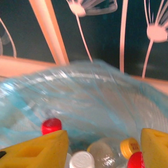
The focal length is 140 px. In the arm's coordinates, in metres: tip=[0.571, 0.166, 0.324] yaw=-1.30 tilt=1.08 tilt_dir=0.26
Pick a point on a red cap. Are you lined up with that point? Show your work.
Red cap: at (51, 125)
Spot straight below the gripper: (103, 163)
Error right in the picture ≈ -0.074 m
Error up in the picture ≈ 0.044 m
Picture right, in the arm's axes = (cos(yaw), sin(yaw)) = (cos(-1.30), sin(-1.30)) = (0.267, -0.964)
Picture up, in the arm's axes = (-sin(yaw), cos(yaw)) = (0.964, 0.267)
Move = error right × picture right + error up × picture up = -0.074 × (0.267, -0.964) + 0.044 × (0.964, 0.267) = (0.023, 0.083) m
Goal = tip + move = (0.571, 0.166) + (0.023, 0.083) = (0.594, 0.249) m
Length of the move = √(0.023² + 0.083²) = 0.086 m
Lined up (within 0.02 m)? 0.086 ≥ 0.02, so no
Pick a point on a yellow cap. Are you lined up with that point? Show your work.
Yellow cap: at (130, 146)
Spot straight below the gripper: (103, 163)
Error right in the picture ≈ 0.042 m
Error up in the picture ≈ 0.020 m
Picture right, in the arm's axes = (cos(yaw), sin(yaw)) = (cos(-1.30), sin(-1.30)) = (0.267, -0.964)
Picture up, in the arm's axes = (-sin(yaw), cos(yaw)) = (0.964, 0.267)
Move = error right × picture right + error up × picture up = 0.042 × (0.267, -0.964) + 0.020 × (0.964, 0.267) = (0.030, -0.035) m
Goal = tip + move = (0.571, 0.166) + (0.030, -0.035) = (0.601, 0.131) m
Length of the move = √(0.030² + (-0.035)²) = 0.046 m
Lined up (within 0.02 m)? 0.046 ≥ 0.02, so no
